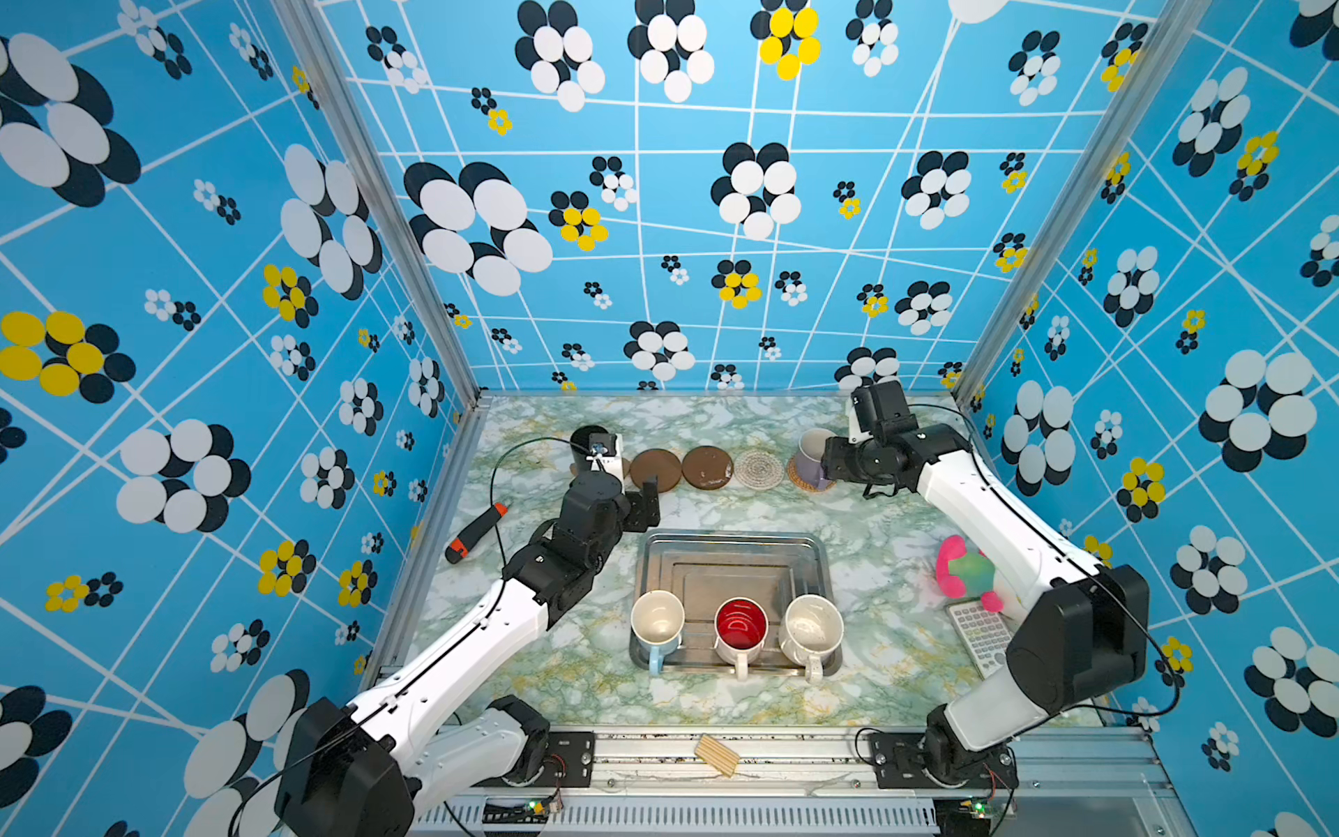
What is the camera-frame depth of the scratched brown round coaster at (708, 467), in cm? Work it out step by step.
Physical size ≈ 10.7 cm
Edges: (682, 467), (733, 467)
Size in the image = 733 − 682 = 51 px
Focal length ≈ 510 px
Depth = focal length × physical size ÷ size in the image = 510 × 10.7 ÷ 51 = 107.0 cm
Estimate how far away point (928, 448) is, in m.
0.59
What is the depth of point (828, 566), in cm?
94.2
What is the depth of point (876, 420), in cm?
68.0
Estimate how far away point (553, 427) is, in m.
1.17
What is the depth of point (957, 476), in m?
0.56
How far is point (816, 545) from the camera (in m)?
0.97
